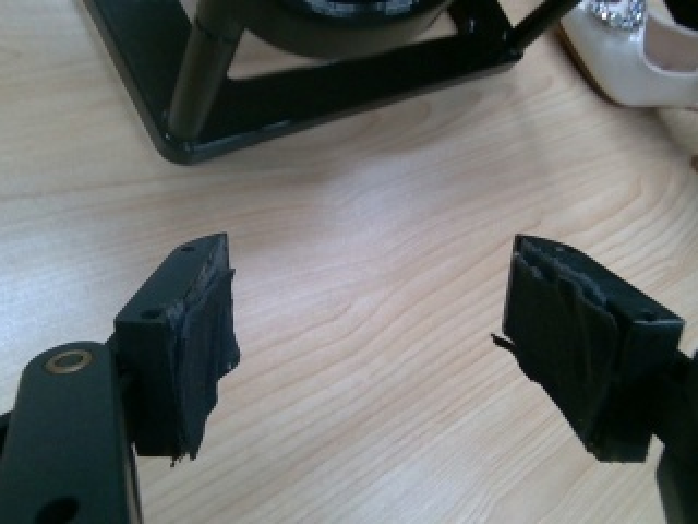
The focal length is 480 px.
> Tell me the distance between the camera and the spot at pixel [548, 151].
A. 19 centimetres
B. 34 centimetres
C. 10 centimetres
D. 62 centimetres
B
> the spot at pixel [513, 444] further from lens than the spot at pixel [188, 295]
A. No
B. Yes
B
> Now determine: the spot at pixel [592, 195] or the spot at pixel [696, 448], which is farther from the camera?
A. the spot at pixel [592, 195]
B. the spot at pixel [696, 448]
A
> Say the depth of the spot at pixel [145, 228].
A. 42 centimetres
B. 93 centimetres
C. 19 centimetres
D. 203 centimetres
C
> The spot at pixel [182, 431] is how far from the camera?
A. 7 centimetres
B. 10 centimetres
A
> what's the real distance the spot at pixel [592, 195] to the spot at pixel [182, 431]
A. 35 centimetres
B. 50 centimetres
A
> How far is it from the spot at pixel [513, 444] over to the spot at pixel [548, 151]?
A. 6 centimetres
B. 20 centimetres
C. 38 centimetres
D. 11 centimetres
B
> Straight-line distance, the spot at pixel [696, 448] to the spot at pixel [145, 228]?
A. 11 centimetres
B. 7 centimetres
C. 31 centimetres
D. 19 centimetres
D
